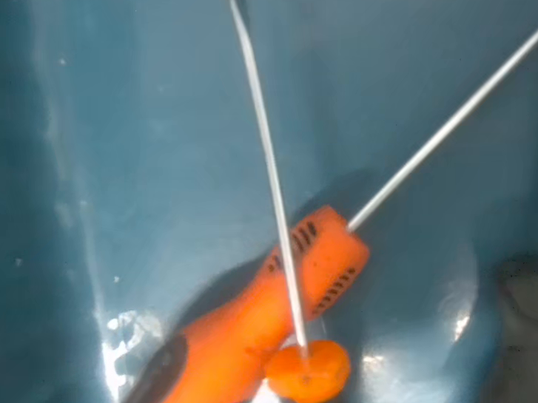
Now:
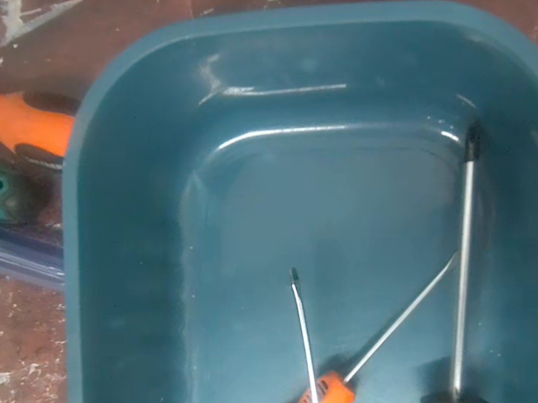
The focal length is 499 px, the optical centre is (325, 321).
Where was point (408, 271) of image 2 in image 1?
[490, 14]
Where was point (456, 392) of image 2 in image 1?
out of view
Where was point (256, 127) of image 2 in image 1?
out of view
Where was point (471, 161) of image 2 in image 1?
out of view
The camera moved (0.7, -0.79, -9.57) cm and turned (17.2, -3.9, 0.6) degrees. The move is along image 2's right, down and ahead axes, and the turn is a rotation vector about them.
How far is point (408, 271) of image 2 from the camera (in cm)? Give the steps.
In image 1: (490, 14)
Lens distortion: small, but non-square pixels can throw off triangulation
Depth ≈ 21.3 cm
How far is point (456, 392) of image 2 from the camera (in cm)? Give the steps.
In image 1: out of view, so can't triangulate
Depth ≈ 19.9 cm
